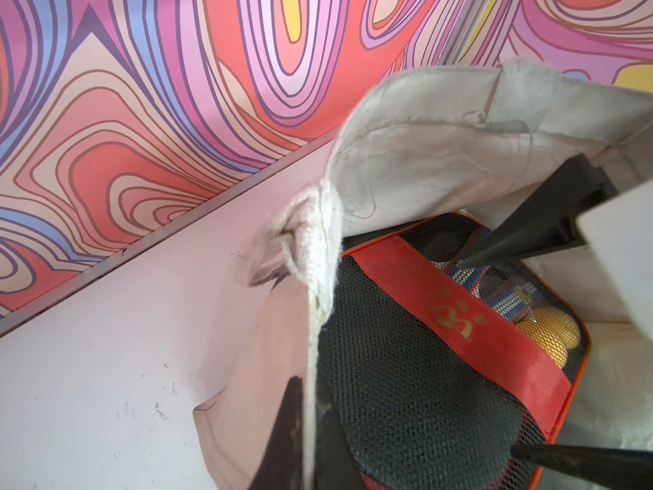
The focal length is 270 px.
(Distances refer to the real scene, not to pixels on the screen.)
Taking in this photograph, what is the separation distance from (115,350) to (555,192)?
1.561 ft

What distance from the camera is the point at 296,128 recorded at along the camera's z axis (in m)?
0.522

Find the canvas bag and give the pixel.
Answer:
(419, 140)

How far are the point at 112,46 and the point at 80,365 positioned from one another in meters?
0.361

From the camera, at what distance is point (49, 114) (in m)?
0.257

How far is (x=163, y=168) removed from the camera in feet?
1.262

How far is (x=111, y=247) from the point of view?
40.8 centimetres

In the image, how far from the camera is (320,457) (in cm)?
6.9

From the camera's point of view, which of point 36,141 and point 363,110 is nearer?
point 363,110

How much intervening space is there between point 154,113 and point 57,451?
0.394 metres

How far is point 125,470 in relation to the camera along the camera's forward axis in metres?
0.298

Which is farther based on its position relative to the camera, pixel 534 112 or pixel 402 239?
pixel 402 239

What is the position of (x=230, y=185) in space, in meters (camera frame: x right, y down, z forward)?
(-0.182, -0.106, 0.500)

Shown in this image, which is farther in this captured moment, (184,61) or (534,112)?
(184,61)

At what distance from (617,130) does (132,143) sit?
1.508 ft

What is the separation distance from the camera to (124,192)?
36.6 centimetres

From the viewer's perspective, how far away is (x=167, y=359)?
1.149 ft

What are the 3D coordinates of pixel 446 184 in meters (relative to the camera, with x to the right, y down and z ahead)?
(0.099, -0.047, 0.237)
